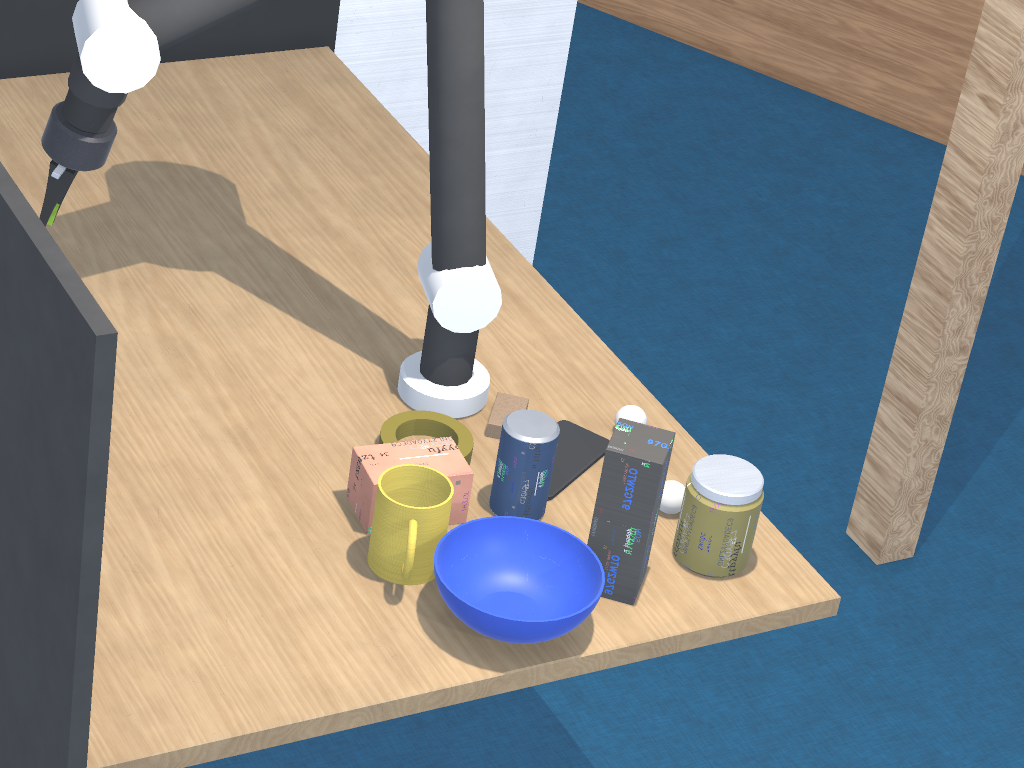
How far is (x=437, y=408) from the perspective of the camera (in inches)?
125.69

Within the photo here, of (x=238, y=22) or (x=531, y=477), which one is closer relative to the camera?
(x=531, y=477)

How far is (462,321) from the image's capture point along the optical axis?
3.137 meters

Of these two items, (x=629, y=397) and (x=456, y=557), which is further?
(x=629, y=397)

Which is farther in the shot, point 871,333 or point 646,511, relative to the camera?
point 871,333

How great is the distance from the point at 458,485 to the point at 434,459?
4.1cm

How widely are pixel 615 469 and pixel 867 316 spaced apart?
7.942ft

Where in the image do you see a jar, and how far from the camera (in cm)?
(719, 516), 295.8 cm

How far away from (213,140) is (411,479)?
3.110 feet

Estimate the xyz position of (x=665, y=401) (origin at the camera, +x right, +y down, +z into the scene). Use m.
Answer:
(0.282, 0.032, 4.829)

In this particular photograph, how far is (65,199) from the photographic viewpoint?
3.517 m

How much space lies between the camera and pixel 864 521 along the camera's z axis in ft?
14.754

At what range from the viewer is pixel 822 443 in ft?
15.703

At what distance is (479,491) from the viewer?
308.8 centimetres

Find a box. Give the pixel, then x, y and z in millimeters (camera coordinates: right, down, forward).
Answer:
[629, 505], at (129, 133, 2877)

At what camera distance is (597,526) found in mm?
2902

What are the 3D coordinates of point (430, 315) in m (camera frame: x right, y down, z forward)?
(-0.098, -0.083, 3.170)

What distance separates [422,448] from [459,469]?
0.055 meters

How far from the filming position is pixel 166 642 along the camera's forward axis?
2776 mm
